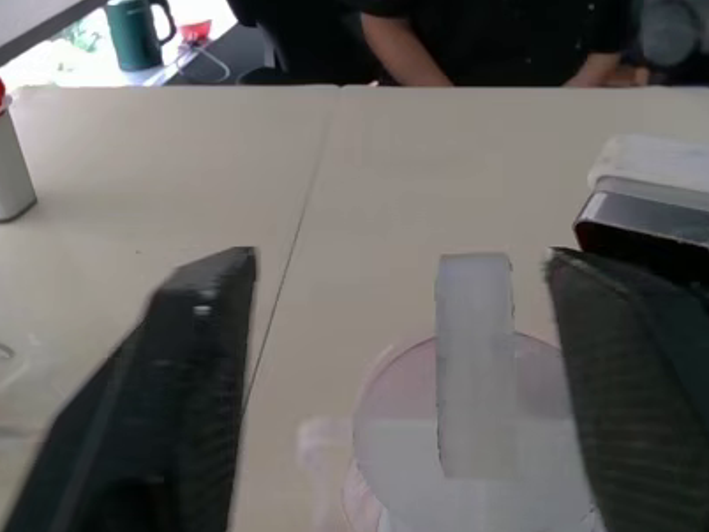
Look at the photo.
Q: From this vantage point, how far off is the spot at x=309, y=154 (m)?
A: 0.626 meters
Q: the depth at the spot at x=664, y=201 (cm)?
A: 15.4 centimeters
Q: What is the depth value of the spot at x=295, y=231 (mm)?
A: 530 millimeters
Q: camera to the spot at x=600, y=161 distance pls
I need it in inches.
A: 6.6 inches
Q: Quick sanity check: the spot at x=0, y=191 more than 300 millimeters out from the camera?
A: Yes
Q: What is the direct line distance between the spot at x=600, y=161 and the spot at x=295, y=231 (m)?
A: 0.377 meters
